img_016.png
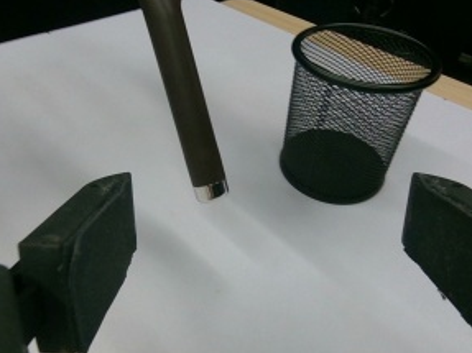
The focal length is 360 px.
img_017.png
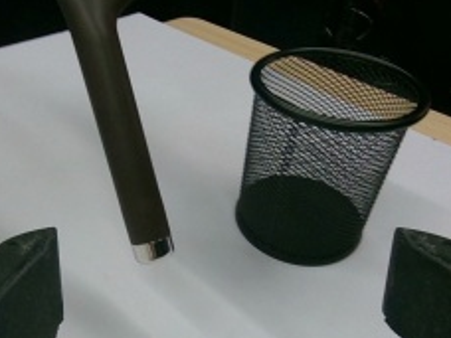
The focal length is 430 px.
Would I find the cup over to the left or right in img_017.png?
right

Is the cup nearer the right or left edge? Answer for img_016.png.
right

